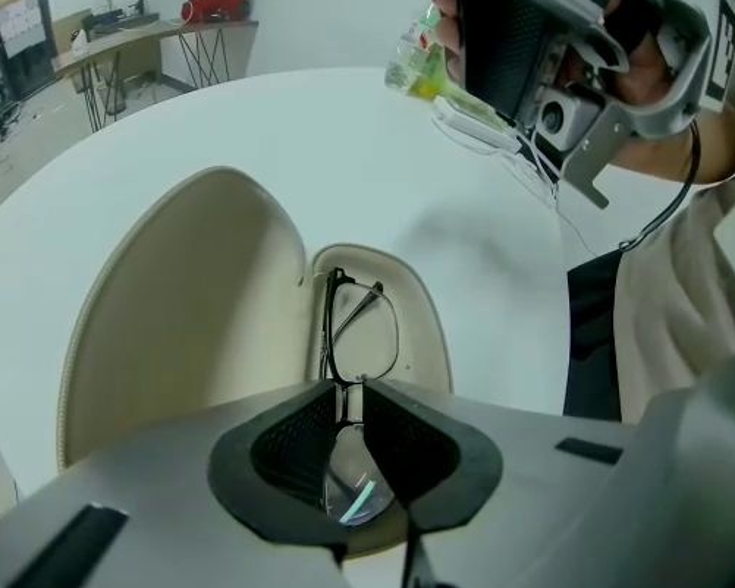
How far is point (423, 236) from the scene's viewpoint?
198 mm

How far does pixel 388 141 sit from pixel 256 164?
0.179 m

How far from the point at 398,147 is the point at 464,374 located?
272mm

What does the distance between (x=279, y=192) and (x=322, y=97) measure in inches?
9.06

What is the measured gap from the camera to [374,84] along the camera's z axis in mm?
353

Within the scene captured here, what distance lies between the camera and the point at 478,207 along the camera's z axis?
0.871 ft

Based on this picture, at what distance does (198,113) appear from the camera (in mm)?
161

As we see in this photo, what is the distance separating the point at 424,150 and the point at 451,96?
10.34 inches

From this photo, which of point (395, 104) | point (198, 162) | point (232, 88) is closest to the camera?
point (198, 162)

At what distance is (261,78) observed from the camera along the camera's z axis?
0.756ft

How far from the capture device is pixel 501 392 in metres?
0.165

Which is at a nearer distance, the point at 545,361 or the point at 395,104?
the point at 545,361

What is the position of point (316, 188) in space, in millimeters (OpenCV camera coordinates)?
(-44, -91, 175)

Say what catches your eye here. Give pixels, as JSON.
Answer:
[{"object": "glasses case", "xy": [173, 324]}]

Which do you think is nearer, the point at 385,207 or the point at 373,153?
the point at 385,207

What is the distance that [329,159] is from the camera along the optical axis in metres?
0.198

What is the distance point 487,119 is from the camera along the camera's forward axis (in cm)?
38.3

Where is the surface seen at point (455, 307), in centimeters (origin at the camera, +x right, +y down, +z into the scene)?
(7.3, 1.1, 18.0)
